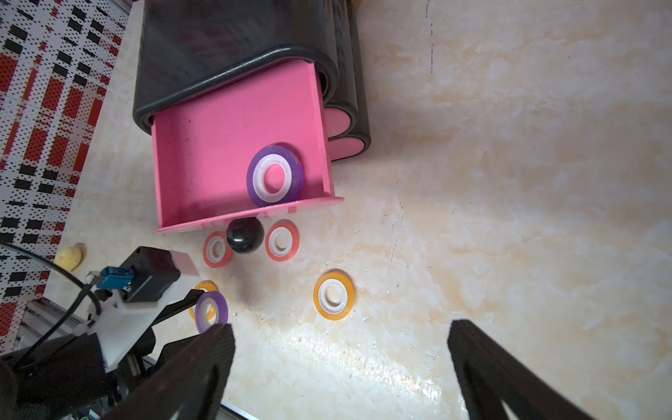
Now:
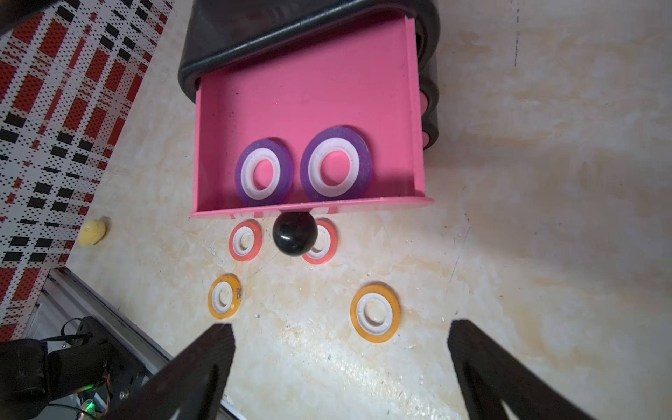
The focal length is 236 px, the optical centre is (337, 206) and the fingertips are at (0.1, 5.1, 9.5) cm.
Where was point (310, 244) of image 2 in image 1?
[258, 243]
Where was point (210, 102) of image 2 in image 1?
[165, 133]
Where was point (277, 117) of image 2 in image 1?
[225, 140]
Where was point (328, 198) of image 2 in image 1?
[270, 204]
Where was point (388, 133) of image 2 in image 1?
[310, 147]
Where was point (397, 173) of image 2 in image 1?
[319, 178]
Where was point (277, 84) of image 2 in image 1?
[222, 111]
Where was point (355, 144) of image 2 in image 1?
[287, 158]
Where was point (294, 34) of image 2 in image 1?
[224, 80]
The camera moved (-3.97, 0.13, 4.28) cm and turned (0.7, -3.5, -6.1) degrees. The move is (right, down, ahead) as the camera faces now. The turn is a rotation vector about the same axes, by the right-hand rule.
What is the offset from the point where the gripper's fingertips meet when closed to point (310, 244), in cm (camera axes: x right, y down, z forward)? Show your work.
In image 1: (258, 243)
Lens distortion: small
Without the rotation = (258, 243) rotated by (-0.7, 3.5, 6.1) degrees = (270, 238)
Shift in x = 270 - 310 = -40 px
Pixels from centre = 270 - 337 = -67 px
Depth = (focal length · move right - pixels from centre · move ahead) / shift = (236 · (-3.97) - (-67) · 4.28) / (-40) = (-936.92 - (-286.76)) / (-40) = -650.16 / (-40) = 16.3 cm
Right of the camera ≈ -1.9 cm
Down from the camera ≈ 2.4 cm
From the fingertips = (right, down, depth) - fingertips = (-1.9, 2.4, 16.3) - (0.1, 5.1, 9.5) = (-2.0, -2.7, 6.8) cm
If I closed now, would that point be between the fingertips? no
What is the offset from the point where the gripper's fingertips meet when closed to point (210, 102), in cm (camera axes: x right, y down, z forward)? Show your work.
In image 1: (165, 133)
Lens distortion: small, but non-square pixels can throw off triangulation
Estimated depth ≈ 19.8 cm
Right of the camera ≈ -10.8 cm
Down from the camera ≈ -8.2 cm
From the fingertips = (right, down, depth) - fingertips = (-10.8, -8.2, 19.8) - (0.1, 5.1, 9.5) = (-10.9, -13.3, 10.3) cm
If I closed now, would that point be between the fingertips? no
